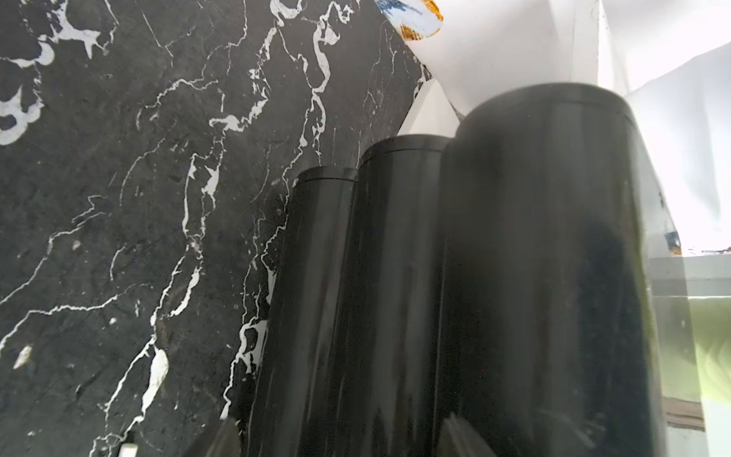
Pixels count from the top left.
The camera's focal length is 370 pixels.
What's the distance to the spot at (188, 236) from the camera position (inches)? 7.8 in
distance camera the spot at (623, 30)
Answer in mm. 373 mm
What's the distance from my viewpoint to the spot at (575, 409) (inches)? 4.1 in
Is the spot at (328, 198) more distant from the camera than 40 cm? nope
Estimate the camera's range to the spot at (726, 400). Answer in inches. 15.7 in
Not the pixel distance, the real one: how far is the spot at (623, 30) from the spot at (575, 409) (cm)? 39.6 cm
